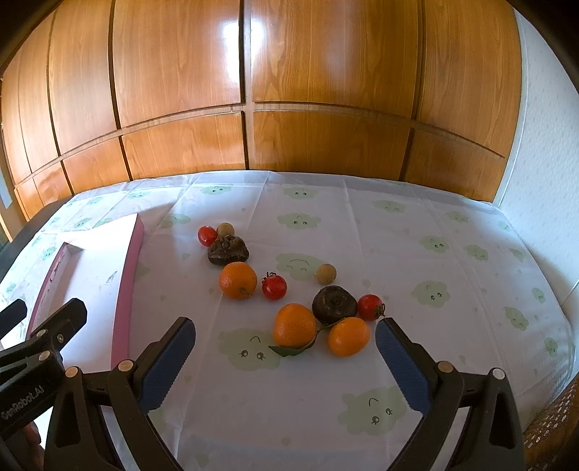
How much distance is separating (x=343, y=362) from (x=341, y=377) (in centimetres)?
1.5

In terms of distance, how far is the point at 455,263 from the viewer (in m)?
0.270

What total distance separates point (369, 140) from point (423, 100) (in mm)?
173

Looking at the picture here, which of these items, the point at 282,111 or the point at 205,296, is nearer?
the point at 205,296

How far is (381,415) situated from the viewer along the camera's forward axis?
0.473 ft

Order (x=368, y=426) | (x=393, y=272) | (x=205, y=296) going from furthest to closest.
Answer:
(x=393, y=272), (x=205, y=296), (x=368, y=426)

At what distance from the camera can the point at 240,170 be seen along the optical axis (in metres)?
0.477

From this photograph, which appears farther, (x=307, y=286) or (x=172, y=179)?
(x=172, y=179)

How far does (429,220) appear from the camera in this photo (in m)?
0.343

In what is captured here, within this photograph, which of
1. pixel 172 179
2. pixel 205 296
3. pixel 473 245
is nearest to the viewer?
pixel 205 296

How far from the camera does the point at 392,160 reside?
1.482 ft

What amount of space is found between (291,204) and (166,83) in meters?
0.422

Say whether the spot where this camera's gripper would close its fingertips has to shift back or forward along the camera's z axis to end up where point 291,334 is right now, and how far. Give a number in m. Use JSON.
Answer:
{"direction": "forward", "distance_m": 0.049}

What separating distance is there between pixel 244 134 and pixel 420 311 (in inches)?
18.89

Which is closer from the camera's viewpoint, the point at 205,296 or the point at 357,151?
the point at 205,296

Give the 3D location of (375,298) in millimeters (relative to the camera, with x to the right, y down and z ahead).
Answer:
(93, 47, 213)

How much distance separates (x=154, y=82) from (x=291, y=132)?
0.365 m

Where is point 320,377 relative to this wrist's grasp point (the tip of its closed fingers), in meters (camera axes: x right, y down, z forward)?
(0.031, 0.076, 0.048)

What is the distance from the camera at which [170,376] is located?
0.234 feet

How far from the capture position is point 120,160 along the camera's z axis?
486mm

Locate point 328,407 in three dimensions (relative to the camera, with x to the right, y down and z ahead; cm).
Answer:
(3.7, 13.3, 15.6)

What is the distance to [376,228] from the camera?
0.326 m

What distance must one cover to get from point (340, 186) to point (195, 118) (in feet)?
1.203

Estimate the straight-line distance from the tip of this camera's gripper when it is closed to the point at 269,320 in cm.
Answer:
10.0

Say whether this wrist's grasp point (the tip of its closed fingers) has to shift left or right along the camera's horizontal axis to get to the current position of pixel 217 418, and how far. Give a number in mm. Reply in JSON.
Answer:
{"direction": "left", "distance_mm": 59}

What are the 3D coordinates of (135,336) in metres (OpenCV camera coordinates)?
(-0.168, 0.094, 0.197)

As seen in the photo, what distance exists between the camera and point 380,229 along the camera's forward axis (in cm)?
32.6
